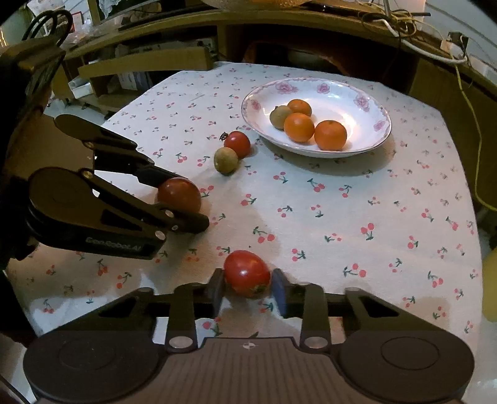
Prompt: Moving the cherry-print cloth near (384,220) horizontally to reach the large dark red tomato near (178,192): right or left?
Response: Left

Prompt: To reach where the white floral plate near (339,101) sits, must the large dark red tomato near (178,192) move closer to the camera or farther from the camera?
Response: Farther

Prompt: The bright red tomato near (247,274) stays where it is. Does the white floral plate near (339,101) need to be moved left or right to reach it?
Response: Left

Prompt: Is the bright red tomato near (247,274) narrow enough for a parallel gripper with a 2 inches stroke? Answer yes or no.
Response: Yes

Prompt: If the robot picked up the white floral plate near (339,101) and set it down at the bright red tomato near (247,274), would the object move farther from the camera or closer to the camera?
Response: Closer

